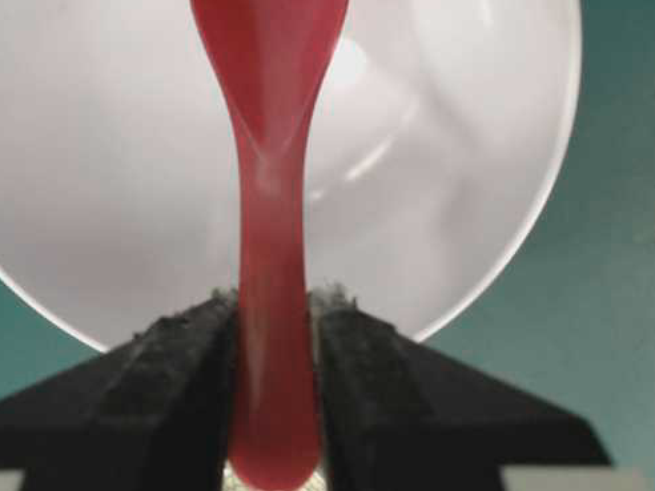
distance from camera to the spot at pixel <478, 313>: 27.2 centimeters
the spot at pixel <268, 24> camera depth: 17.4 centimeters
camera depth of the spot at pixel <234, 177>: 26.2 centimeters
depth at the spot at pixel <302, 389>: 15.8 centimeters
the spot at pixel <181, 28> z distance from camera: 25.2 centimeters
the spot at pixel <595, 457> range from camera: 8.1 centimeters
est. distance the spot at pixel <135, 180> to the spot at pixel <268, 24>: 9.8 centimeters
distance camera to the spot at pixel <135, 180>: 25.7 centimeters
